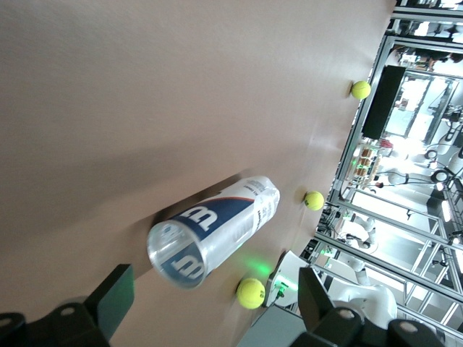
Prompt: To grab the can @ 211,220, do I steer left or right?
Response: Left.

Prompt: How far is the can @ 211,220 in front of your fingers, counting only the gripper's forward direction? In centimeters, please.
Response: Roughly 13.8 cm.

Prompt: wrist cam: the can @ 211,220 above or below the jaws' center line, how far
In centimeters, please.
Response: Up by 0.3 cm.

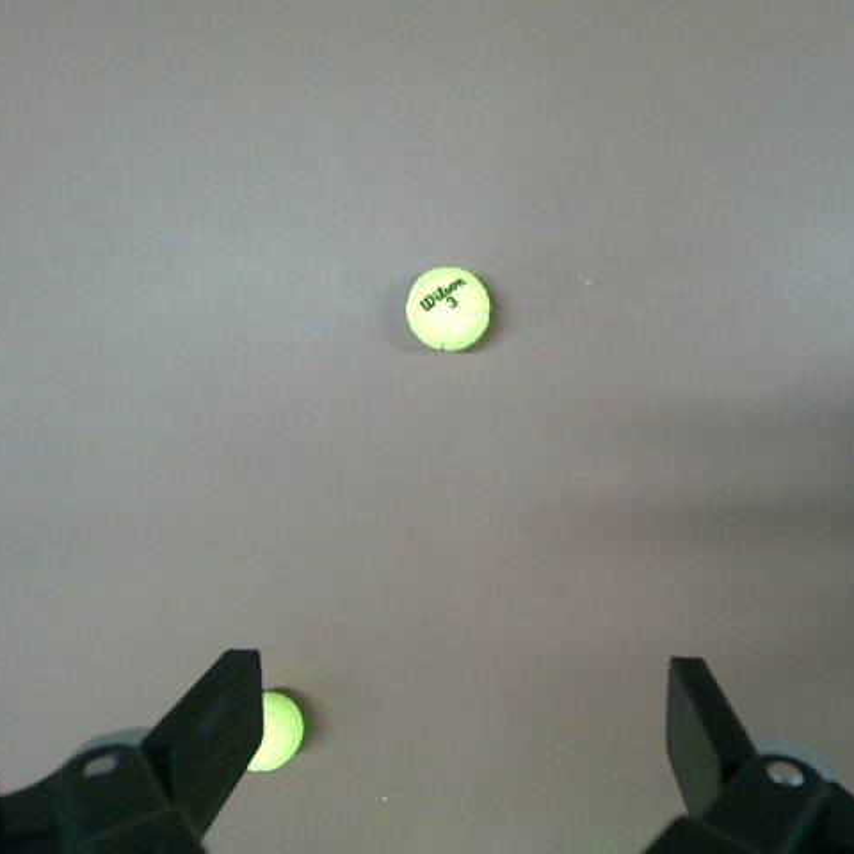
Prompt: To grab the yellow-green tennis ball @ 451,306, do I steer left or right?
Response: Left.

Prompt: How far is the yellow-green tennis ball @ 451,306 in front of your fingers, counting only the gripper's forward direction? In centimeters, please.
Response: Roughly 39.8 cm.

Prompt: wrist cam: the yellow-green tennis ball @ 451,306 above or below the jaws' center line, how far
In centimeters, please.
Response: Up by 13.0 cm.

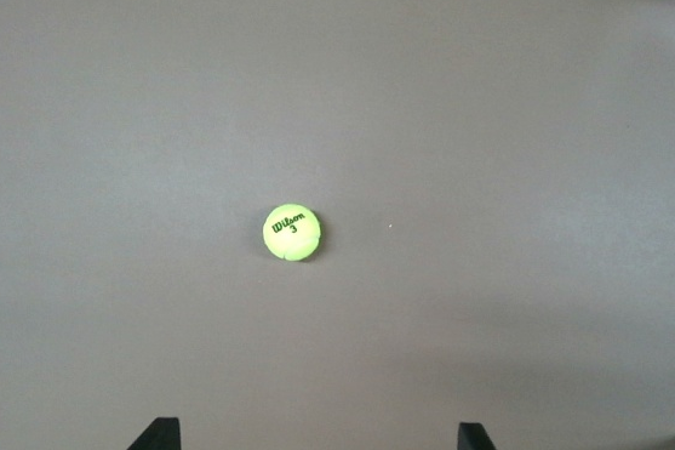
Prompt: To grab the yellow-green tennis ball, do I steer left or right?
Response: Left.

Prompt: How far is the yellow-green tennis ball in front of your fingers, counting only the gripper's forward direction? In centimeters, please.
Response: Roughly 39.3 cm.

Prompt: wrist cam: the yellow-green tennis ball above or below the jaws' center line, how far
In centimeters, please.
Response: Up by 7.7 cm.

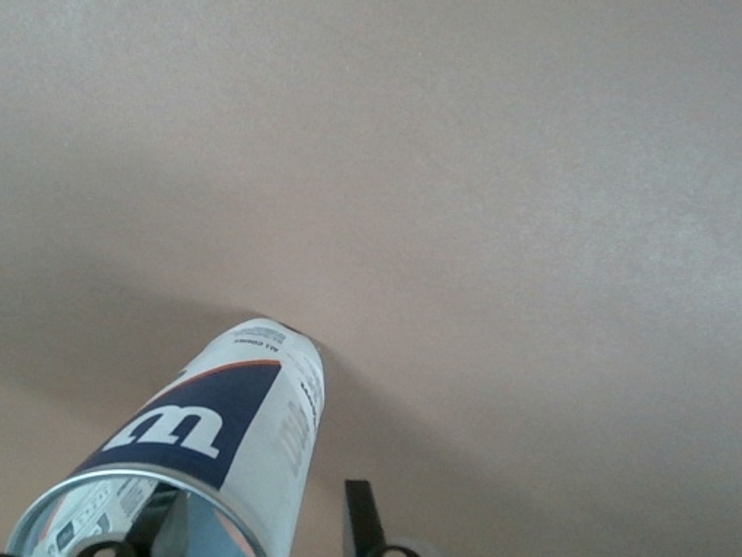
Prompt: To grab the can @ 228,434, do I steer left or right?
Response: Left.

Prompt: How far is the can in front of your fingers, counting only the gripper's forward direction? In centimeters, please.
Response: Roughly 2.2 cm.

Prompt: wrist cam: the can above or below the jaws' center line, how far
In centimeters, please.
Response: Up by 2.2 cm.

